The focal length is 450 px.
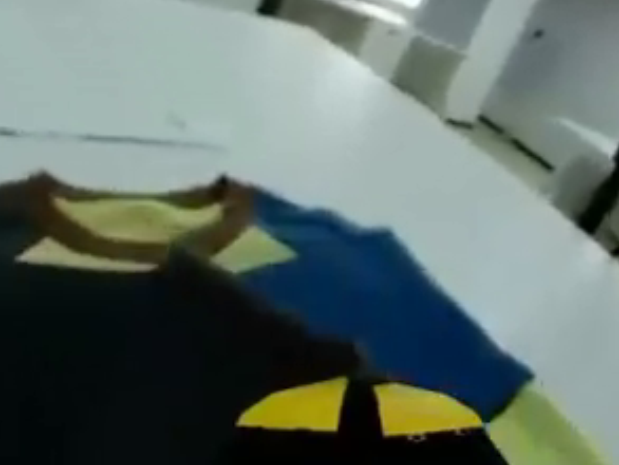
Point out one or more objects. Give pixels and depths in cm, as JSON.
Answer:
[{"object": "thin pale strip", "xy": [43, 134], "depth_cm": 25.6}, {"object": "brown-edged collar", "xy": [138, 220], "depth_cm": 22.4}, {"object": "dark sleeve", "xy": [22, 373], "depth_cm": 13.1}]

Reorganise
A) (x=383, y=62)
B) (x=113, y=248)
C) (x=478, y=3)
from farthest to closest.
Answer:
(x=478, y=3) > (x=383, y=62) > (x=113, y=248)

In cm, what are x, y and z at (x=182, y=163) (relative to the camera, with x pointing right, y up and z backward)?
(-8.7, 4.5, -29.6)

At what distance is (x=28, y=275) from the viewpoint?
0.165 meters

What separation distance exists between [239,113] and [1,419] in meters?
0.340

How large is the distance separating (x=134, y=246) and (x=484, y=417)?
0.187 m

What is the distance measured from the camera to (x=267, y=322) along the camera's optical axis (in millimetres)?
200

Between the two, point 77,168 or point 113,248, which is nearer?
point 113,248

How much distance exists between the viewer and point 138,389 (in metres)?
0.149

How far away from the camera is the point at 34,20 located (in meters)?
0.416

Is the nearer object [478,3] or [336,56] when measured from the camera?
[336,56]

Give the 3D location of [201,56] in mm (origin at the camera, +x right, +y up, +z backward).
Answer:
(-135, 211, -508)

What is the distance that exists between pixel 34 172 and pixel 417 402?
0.235 meters

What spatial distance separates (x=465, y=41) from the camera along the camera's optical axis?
3654mm

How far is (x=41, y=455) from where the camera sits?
112mm

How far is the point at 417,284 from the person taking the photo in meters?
0.265

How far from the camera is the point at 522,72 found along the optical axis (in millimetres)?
4307

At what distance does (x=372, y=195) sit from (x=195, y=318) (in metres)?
0.211
